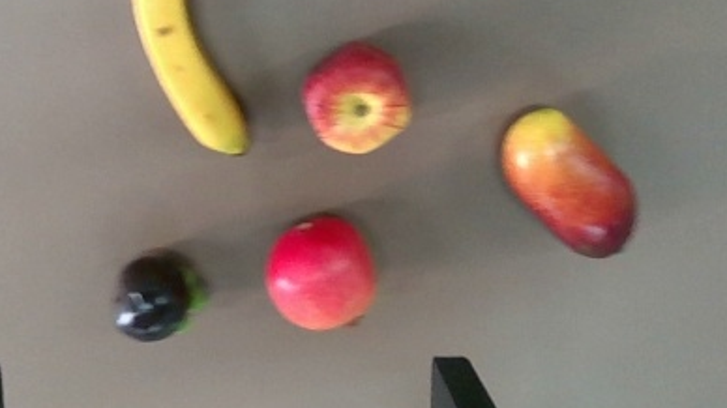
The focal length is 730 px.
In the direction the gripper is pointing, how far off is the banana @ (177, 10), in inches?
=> The forward distance from the fingertips along the gripper's pointing direction to the banana @ (177, 10) is 12.4in.
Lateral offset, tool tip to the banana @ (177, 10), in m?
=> Compared with the fingertips, the banana @ (177, 10) sits off to the side by 0.049m to the left.
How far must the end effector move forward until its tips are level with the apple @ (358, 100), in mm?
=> Along the gripper's pointing direction, the apple @ (358, 100) lies ahead of the fingertips by 295mm.
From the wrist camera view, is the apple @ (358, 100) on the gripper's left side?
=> no
